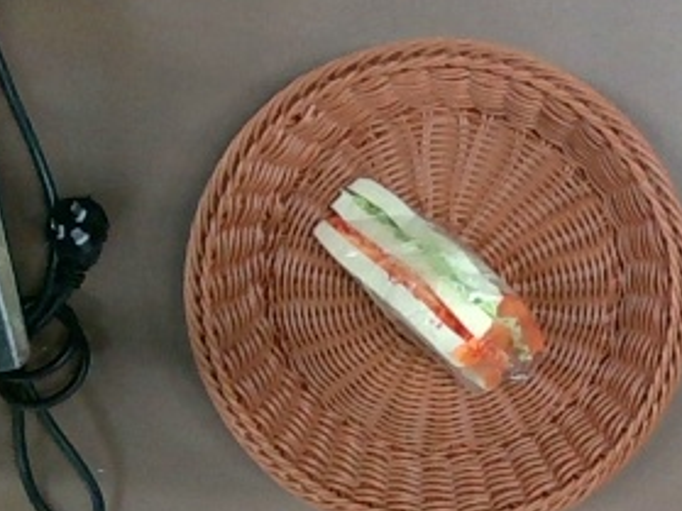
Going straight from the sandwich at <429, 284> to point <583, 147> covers 5.0in.
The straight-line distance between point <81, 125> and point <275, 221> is 5.3in.
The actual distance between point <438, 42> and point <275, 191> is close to 5.3in.
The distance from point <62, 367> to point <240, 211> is 6.8in.
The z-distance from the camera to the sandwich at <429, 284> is 19.6in.
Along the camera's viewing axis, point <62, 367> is 25.3in out.
